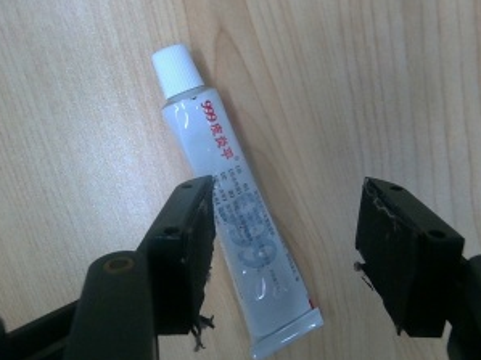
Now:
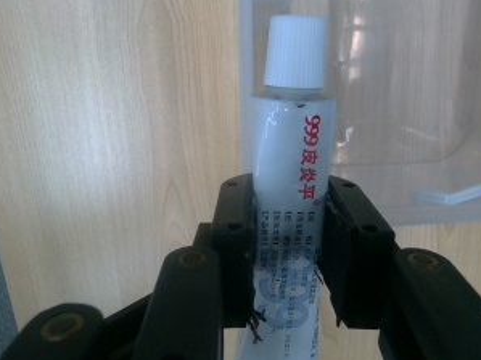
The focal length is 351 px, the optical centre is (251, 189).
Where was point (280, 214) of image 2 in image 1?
moved
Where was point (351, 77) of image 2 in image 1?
out of view
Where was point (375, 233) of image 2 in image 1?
on the gripper
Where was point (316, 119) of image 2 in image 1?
moved
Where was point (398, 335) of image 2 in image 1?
on the gripper
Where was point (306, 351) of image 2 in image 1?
moved
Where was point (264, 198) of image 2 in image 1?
moved
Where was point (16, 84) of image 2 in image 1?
out of view
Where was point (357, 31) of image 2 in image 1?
out of view
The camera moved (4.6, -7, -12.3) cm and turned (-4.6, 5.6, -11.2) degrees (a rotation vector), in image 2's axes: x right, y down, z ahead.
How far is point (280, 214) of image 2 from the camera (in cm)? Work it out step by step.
In image 1: it moved, so can't triangulate
Depth ≈ 8.9 cm
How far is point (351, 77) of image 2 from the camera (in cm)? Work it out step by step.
In image 1: out of view, so can't triangulate
Depth ≈ 24.6 cm
